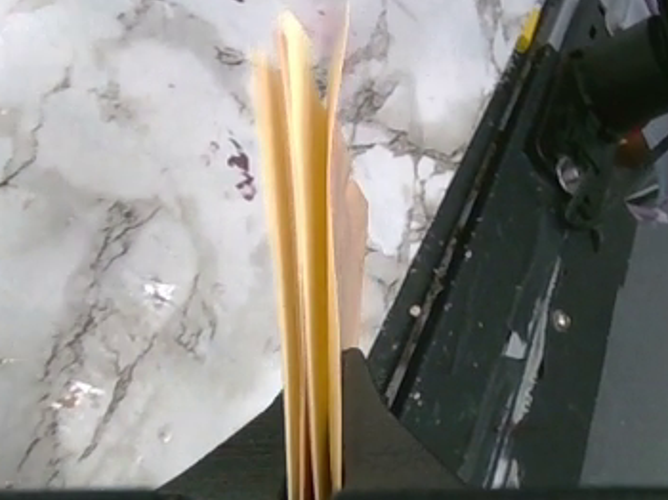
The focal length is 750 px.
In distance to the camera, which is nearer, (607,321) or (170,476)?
(170,476)

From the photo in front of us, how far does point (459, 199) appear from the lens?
391 millimetres

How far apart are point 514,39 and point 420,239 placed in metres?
0.188

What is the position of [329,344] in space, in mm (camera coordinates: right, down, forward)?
(0, 10, 82)

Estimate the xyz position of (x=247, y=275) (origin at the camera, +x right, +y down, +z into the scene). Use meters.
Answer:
(-0.033, 0.010, 0.286)

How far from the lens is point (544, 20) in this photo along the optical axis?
0.509m

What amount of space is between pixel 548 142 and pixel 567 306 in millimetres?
102

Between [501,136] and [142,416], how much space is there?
0.911 ft

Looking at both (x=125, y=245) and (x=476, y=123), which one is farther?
(x=476, y=123)

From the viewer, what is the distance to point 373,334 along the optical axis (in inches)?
12.63

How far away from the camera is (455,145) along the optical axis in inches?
15.74

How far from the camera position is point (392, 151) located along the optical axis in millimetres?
364

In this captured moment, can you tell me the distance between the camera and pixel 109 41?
0.276 m

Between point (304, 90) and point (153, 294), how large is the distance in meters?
0.187

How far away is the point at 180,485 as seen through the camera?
0.083 m

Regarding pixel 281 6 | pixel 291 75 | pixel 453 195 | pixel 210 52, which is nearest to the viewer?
pixel 291 75

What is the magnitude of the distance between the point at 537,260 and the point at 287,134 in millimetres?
358

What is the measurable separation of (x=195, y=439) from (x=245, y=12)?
18.1 centimetres

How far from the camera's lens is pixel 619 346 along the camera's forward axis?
451mm

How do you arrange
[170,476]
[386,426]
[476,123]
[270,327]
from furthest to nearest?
[476,123]
[270,327]
[170,476]
[386,426]

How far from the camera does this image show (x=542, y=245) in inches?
16.88

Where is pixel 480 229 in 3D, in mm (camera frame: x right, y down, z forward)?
(78, -11, 396)

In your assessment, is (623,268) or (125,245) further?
(623,268)
